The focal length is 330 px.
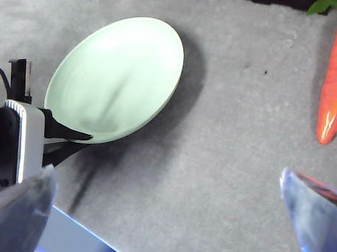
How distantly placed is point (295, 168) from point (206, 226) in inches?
4.20

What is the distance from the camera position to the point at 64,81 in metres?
0.468

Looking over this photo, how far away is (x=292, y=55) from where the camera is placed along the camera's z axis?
0.376 metres

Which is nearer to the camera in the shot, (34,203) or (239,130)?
(34,203)

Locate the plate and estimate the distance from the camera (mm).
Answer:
(118, 79), 448 mm

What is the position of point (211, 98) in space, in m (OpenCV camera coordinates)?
(0.051, -0.033, 0.390)

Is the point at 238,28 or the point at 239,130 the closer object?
the point at 239,130

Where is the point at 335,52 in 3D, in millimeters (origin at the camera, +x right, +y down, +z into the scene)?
(169, -75, 331)

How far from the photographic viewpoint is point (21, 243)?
0.346ft

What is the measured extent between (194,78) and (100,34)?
0.161 m

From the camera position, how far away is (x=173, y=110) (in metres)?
0.401

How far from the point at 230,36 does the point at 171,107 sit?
12.0 centimetres

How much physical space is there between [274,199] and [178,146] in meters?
0.118

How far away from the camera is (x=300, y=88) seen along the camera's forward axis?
358 mm

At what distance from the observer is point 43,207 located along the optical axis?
0.387ft

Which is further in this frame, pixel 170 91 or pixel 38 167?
pixel 170 91

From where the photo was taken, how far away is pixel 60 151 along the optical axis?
1.114ft

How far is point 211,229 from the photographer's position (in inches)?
13.11
